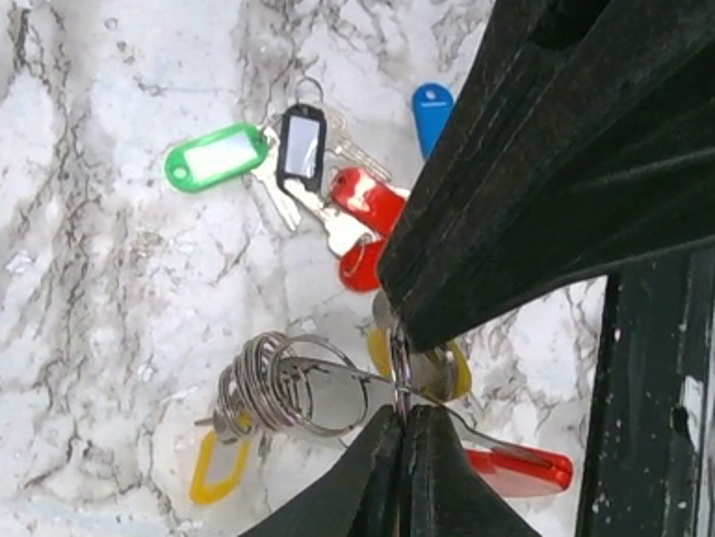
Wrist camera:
If the gripper fingers can only open to 4 centimetres, is the black tag located at (303, 125) narrow enough to fit between them? Answer: yep
Toward which side of the frame must the blue tag located at (431, 97) be moved to get to the green tag located at (234, 149)? Say left or right. Answer: left
The blue tag located at (431, 97): which way does the black tag located at (303, 125) have to move to get there, right or left? Answer: right
Can you tell me if the blue tag located at (431, 97) is right or left of the yellow tag located at (221, 459) in this shot? Answer: right
Which direction on screen, down or up, brings the black tag located at (303, 125) to the yellow tag located at (221, 459)? Answer: down
Does the green tag located at (234, 149) measure narrower than 0.9 centimetres? Answer: nope
